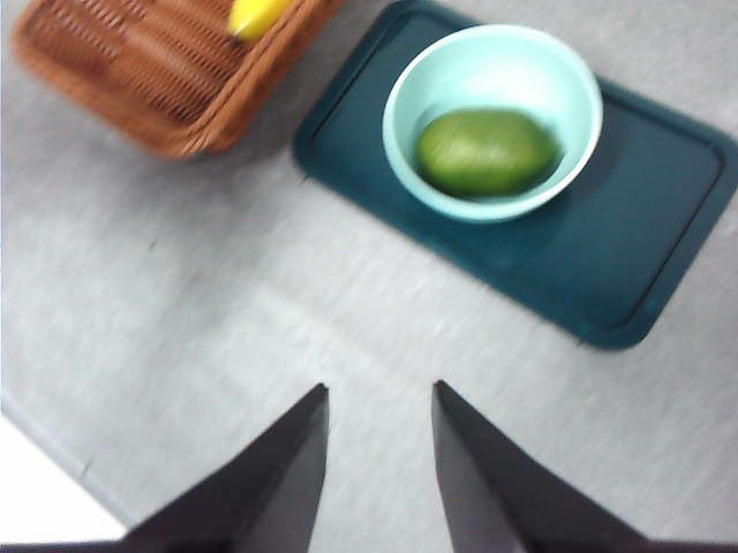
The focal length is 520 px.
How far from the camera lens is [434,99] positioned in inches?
13.34

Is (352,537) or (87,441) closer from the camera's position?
(352,537)

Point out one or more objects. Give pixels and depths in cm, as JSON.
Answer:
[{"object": "teal bowl", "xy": [575, 80], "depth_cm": 30.0}, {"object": "dark tray", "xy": [670, 218], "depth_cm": 32.4}, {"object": "dull green avocado", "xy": [484, 151], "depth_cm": 30.2}]

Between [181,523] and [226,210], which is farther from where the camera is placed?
[226,210]

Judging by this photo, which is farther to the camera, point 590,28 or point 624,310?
point 590,28

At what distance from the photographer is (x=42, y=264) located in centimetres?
39.3

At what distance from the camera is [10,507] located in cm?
34.8

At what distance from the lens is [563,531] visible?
0.067 m

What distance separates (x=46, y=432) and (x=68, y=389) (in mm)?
31

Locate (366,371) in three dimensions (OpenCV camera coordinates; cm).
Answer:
(-0.8, 6.2, 33.3)

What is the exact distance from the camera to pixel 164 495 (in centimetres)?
33.4

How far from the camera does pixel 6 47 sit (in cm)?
45.5

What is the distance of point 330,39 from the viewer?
0.402m

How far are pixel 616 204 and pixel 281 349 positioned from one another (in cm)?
23.6

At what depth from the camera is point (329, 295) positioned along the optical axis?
350mm

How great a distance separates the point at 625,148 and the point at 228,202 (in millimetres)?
275

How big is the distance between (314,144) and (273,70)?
0.056 meters

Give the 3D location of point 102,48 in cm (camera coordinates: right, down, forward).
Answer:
(-22.0, -18.1, 41.6)
